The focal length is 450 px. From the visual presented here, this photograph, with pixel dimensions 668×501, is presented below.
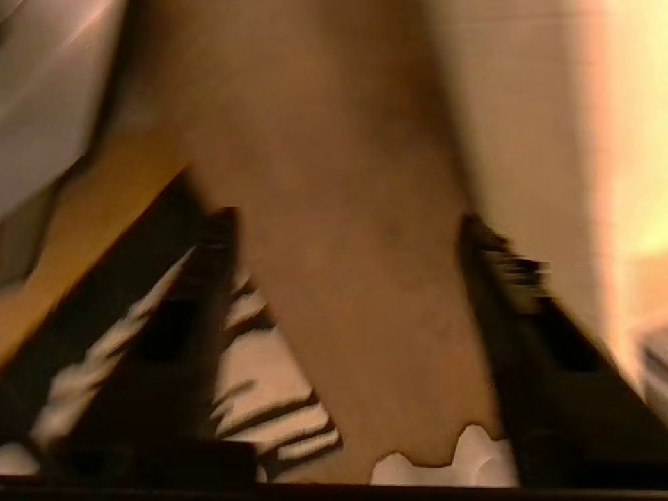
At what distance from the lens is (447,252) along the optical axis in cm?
76.2

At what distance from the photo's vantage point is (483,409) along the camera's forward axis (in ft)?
3.033

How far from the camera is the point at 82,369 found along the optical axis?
0.693m

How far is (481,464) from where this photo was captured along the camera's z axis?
34.07 inches
